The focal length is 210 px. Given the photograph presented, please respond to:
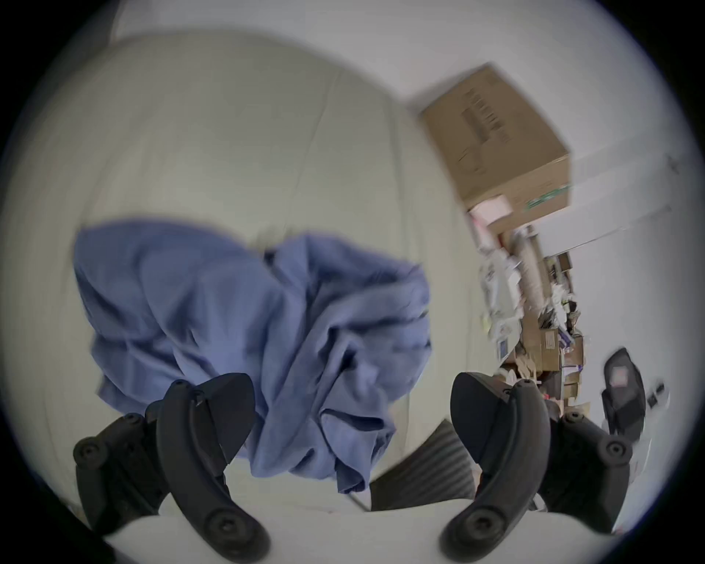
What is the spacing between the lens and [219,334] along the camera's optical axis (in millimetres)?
152

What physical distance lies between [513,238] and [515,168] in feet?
2.404

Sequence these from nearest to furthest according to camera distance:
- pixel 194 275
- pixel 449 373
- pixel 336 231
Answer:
pixel 194 275, pixel 336 231, pixel 449 373

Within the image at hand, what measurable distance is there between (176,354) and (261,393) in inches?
3.40

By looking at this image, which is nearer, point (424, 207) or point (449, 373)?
point (449, 373)

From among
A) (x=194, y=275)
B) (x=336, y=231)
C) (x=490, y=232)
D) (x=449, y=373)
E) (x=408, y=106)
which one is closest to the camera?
(x=194, y=275)

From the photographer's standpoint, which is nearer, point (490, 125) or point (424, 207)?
point (424, 207)

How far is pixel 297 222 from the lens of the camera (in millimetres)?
243

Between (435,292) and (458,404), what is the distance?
337mm

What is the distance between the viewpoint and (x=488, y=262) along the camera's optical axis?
0.710 metres

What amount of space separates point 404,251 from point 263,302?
26.0cm

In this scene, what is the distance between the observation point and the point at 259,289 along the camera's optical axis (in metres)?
0.176

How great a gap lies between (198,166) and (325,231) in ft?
0.603

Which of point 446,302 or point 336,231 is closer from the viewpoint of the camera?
point 336,231

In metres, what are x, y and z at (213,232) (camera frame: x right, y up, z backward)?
(-0.140, 0.050, -0.175)

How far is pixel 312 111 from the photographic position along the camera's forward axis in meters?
0.306

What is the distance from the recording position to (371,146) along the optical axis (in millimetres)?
387

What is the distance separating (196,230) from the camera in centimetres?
16.3

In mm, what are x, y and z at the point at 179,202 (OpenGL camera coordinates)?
(-182, 84, -158)

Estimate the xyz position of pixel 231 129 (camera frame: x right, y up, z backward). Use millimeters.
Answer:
(-167, 211, -204)

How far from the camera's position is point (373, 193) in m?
0.346

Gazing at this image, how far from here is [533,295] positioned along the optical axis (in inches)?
35.77

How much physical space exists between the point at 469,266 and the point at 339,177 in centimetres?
46.3
